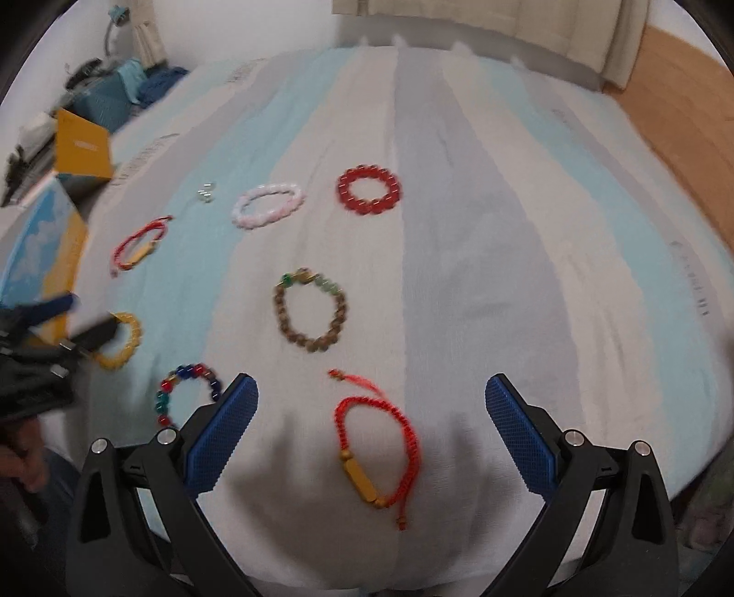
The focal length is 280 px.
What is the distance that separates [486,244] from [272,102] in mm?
549

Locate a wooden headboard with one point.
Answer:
[678,133]

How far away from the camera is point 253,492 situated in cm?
13.5

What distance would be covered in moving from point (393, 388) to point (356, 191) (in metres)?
0.20

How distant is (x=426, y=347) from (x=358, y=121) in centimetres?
38.2

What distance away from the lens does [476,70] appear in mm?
647

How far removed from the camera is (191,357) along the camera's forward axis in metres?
0.18

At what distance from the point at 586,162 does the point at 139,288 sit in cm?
71.3

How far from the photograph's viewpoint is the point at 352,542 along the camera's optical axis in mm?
123

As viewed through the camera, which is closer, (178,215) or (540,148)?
(178,215)

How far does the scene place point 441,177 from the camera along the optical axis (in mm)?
299

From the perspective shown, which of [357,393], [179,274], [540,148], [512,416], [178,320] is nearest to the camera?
[512,416]

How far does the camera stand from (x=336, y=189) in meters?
0.28

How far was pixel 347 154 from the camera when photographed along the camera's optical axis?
325mm

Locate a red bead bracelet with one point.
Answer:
(369,188)

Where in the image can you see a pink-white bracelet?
(269,204)

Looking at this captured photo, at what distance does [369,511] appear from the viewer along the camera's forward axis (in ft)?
0.44

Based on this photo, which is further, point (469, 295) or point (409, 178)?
point (409, 178)

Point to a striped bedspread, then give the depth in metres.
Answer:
[482, 256], 0.235 metres

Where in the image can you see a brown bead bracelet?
(309,310)

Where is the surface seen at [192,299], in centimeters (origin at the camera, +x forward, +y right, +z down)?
(20.5, -15.6, 0.0)

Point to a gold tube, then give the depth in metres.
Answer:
(360, 481), 0.141 metres

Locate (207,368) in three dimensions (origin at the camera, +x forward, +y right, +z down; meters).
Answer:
(0.174, -0.121, 0.050)
